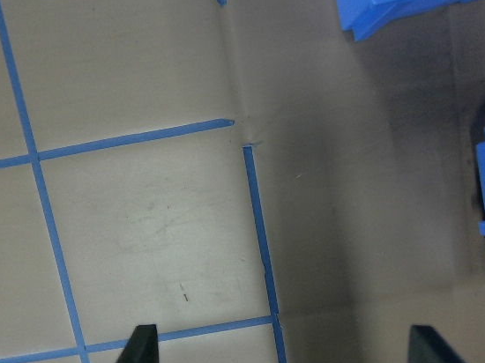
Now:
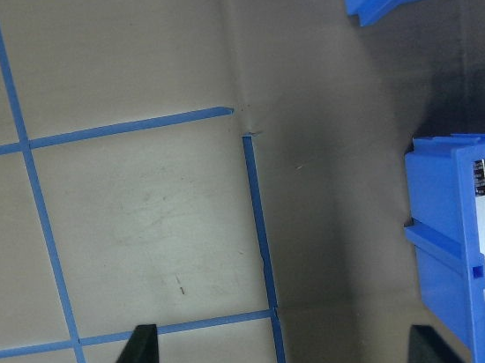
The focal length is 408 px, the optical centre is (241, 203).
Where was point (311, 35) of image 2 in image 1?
[308, 50]
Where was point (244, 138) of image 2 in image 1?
[245, 148]
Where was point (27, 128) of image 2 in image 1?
[36, 140]
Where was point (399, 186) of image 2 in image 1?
[396, 193]
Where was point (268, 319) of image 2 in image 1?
[270, 325]
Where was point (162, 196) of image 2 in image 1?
[166, 205]
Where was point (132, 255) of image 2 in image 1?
[137, 262]
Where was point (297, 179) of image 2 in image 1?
[296, 187]
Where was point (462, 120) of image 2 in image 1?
[455, 129]
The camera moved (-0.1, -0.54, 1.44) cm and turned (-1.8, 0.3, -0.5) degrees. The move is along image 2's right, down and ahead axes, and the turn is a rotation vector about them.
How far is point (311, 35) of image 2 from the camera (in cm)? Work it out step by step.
Match in image 1: (308, 50)
Lens distortion: small
With the camera's turn undone = (308, 50) rotated by (1.8, -0.3, 0.5) degrees = (308, 36)
Disparity in x = 308 − 311 = -3 px, too small to triangulate
Depth by eye ≈ 42.1 cm
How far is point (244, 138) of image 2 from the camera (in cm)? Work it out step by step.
Match in image 1: (245, 148)
Lens distortion: small
With the camera's turn undone = (245, 148) rotated by (1.8, -0.3, 0.5) degrees = (243, 135)
Disparity in y = 135 − 138 = -3 px, too small to triangulate
Depth by eye ≈ 44.2 cm
